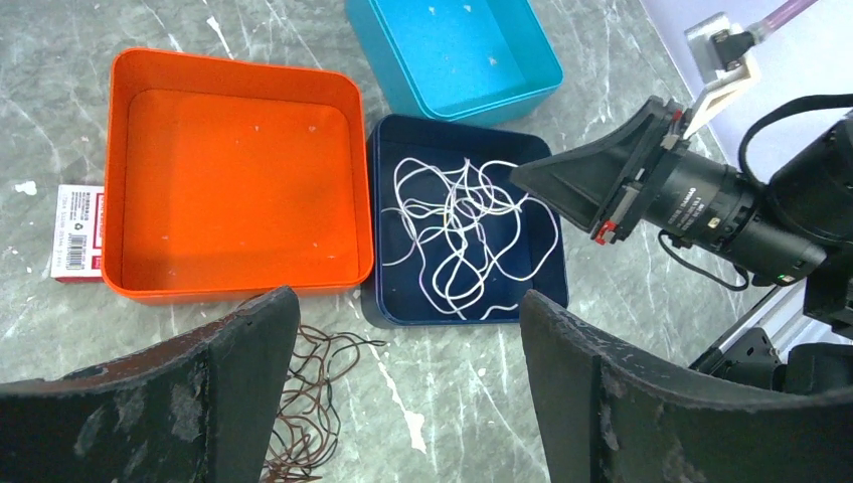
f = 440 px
How far is the small white label at pixel (78, 230) from the end effector fingertips in m? Digits only.
Answer: 0.294
Looking down the gripper's axis, how far ahead of the tips is the dark blue tray at pixel (437, 141) in m? Digits only.
Answer: 0.274
How far to go forward till I'm level with the orange tray at pixel (238, 201) in m? Digits only.
Answer: 0.180
For the next grasp on the orange tray at pixel (238, 201), shift left or shift right?
Answer: left
Does the end effector have to travel left to line up with the dark blue tray at pixel (437, 141)? Write 1 for yes and 0 for no.
Answer: 0
